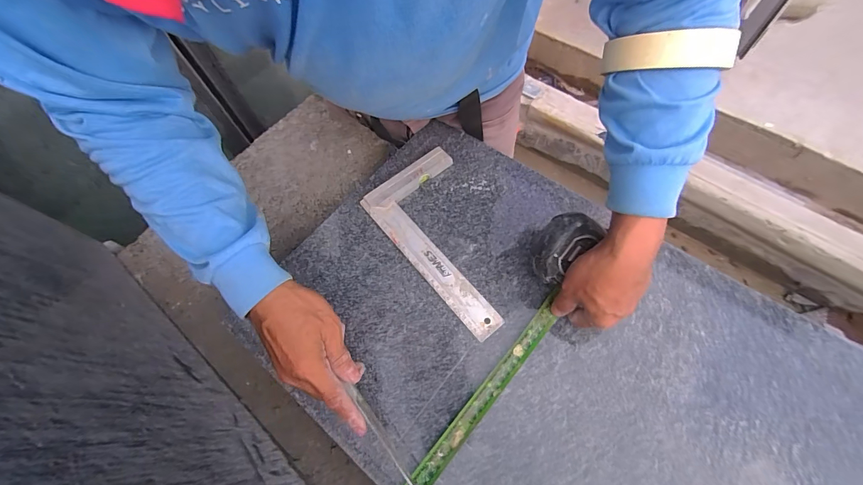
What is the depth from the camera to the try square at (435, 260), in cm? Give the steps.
Edges: (381, 183), (502, 325)
Actual span across the line of sight ≈ 24.9 cm
Span in the image = √((502 - 381)² + (325 - 183)²) = 187 px
Focal length ≈ 360 px
Distance = focal length × actual span / span in the image = 360 × 24.9 / 187 = 47.9 cm
